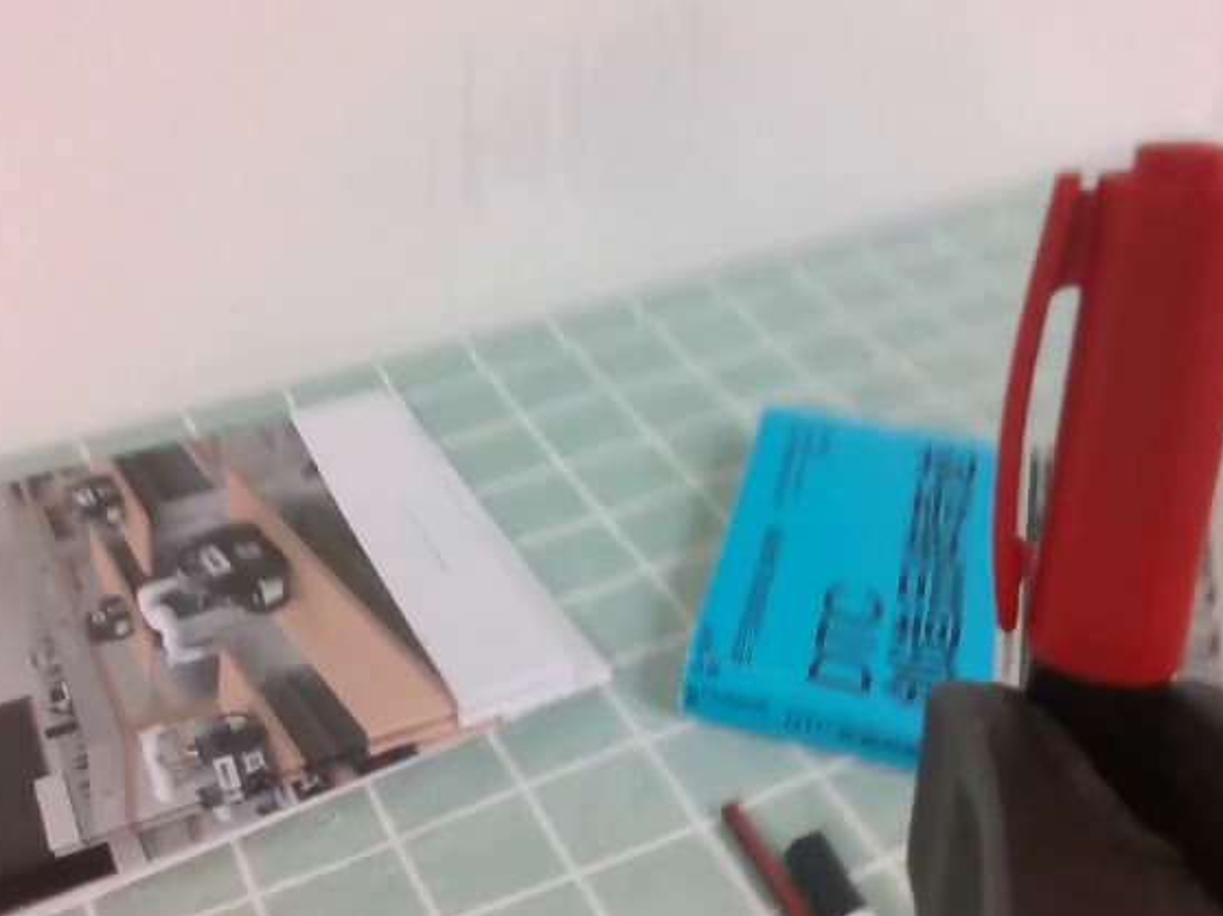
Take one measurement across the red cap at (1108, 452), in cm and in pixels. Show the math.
Actual span ≈ 4.2 cm
Edges: (1065, 673), (1170, 142)
Span in pixels = sqrt((1170 - 1065)^2 + (673 - 142)^2) = 541 px
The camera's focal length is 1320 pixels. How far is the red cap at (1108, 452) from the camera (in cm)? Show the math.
Depth = focal length * actual span / span in pixels = 1320 * 4.2 / 541 = 10.2 cm
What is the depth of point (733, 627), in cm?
50.1
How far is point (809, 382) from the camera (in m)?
0.668
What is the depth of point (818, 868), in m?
0.430
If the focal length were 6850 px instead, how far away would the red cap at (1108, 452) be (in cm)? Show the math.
Depth = focal length * actual span / span in pixels = 6850 * 4.2 / 541 = 53.2 cm
